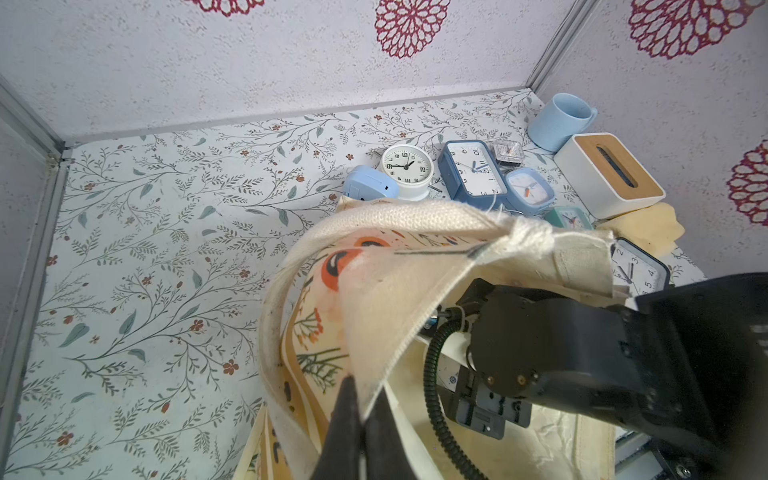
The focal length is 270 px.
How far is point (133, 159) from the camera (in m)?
0.489
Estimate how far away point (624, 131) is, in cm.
64.5
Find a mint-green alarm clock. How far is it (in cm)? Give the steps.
Position in the image: (566, 217)
Edge pixels: (544, 216), (587, 218)
Size in the image = sqrt((587 - 544)^2 + (218 - 216)^2) = 43 px
Physical size: about 8.5 cm
Distance = focal length * physical size / size in the image = 270 * 8.5 / 43 = 53.4 cm
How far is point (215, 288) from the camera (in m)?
0.398
